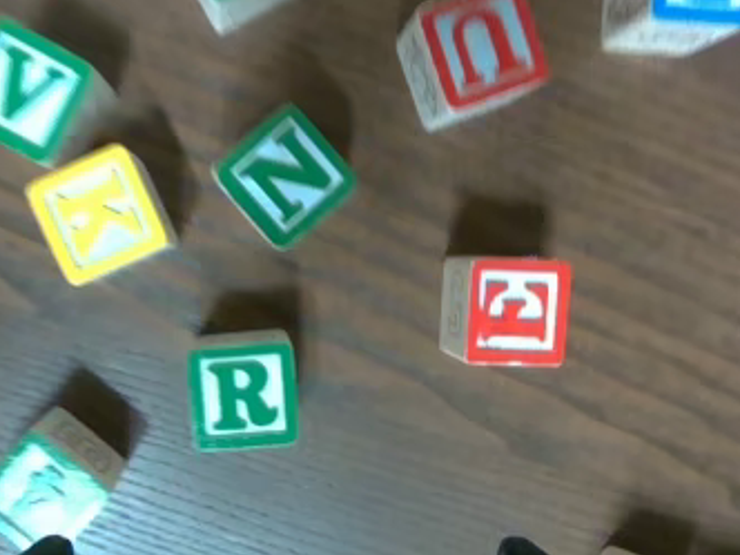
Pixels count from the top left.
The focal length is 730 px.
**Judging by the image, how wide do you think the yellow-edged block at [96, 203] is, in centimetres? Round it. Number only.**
3

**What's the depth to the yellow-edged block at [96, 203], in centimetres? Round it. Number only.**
20

